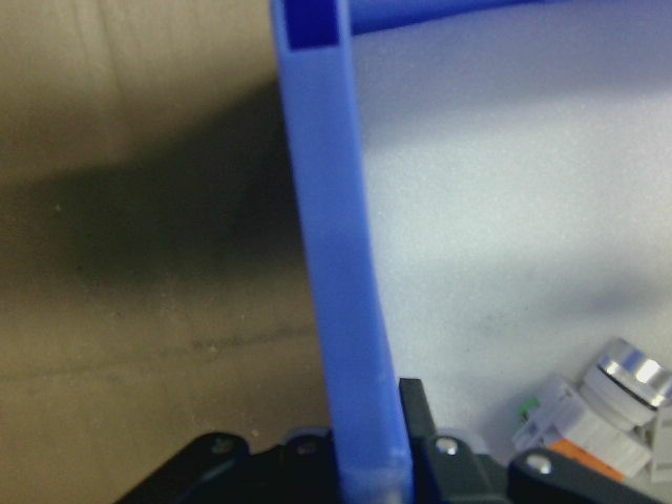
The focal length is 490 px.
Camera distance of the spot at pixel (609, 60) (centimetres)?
About 19.7 centimetres from the camera.
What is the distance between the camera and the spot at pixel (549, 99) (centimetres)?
Its depth is about 20.1 centimetres.
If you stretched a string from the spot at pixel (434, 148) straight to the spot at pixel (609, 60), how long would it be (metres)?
~0.078 metres
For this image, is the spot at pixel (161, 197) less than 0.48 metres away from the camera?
yep
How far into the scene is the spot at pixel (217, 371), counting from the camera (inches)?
8.9 inches, roughly.
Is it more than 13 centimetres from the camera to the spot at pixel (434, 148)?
yep
